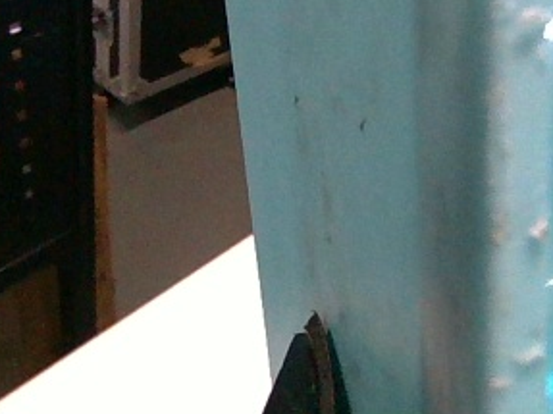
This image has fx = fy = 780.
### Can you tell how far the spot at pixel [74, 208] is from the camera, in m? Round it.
It's 0.90 m away.

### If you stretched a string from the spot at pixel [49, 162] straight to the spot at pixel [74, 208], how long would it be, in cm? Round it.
approx 8 cm

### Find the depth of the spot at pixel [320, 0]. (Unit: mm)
Somewhere near 77 mm.

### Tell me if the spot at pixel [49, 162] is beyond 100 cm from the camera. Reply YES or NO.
NO

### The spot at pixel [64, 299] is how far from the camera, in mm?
Roughly 892 mm.

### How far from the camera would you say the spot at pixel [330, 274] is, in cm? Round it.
9 cm from the camera.

